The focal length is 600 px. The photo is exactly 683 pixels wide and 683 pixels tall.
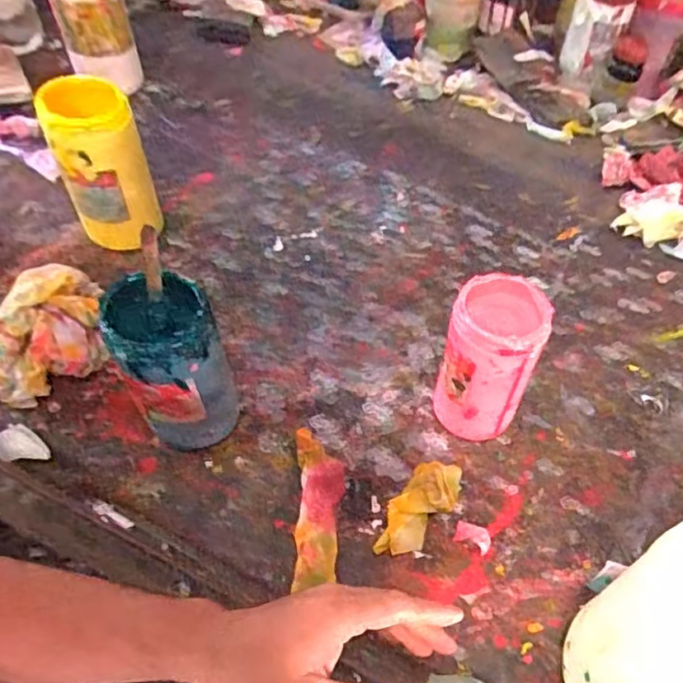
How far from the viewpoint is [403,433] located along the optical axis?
67.1 cm

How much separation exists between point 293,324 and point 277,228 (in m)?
0.178

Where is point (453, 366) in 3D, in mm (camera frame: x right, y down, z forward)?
(117, 32, 603)

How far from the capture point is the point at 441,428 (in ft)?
2.216

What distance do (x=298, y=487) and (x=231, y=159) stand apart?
1.838 ft

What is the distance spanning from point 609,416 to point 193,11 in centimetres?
100.5

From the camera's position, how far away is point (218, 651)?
14.54 inches

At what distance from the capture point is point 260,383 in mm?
719

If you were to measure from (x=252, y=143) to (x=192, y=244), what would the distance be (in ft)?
0.734

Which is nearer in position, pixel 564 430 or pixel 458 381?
pixel 458 381

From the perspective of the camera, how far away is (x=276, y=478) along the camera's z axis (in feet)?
2.076

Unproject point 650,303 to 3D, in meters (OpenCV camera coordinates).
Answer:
(0.434, -0.045, 0.811)

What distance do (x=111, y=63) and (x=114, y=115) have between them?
323mm

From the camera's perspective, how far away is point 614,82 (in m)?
1.067

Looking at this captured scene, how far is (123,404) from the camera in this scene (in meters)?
0.700

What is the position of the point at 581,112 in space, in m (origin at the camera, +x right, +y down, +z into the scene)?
(0.418, -0.370, 1.078)

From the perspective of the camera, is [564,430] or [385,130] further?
[385,130]

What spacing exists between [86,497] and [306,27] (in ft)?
3.098

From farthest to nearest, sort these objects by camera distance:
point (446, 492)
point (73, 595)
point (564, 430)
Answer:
point (564, 430) → point (446, 492) → point (73, 595)

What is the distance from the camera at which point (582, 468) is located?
2.086 feet

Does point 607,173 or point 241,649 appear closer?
point 241,649

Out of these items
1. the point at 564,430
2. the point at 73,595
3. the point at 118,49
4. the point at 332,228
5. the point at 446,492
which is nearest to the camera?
the point at 73,595

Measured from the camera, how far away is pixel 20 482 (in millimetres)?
639
